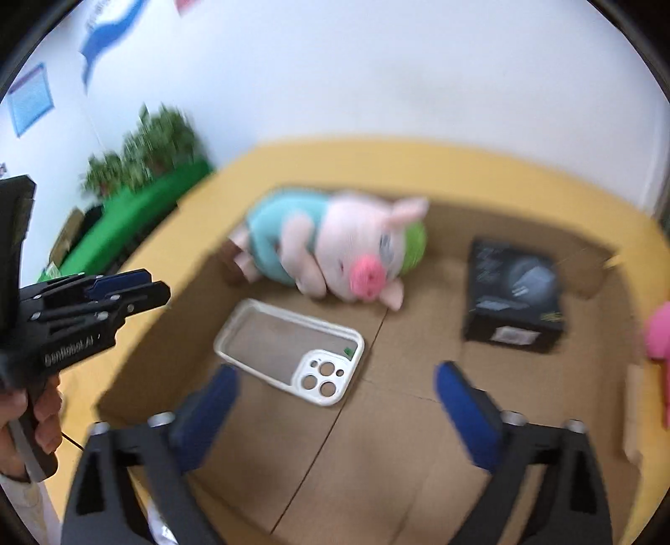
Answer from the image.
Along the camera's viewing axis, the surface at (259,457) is 181 millimeters out.
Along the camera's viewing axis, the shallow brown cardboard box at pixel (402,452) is 167 millimeters out.
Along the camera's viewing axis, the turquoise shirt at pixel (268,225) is 239 millimeters out.
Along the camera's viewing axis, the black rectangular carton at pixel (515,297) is 181 millimeters out.
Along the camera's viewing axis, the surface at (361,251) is 217 millimeters out.
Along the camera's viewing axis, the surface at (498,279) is 195 millimeters out.
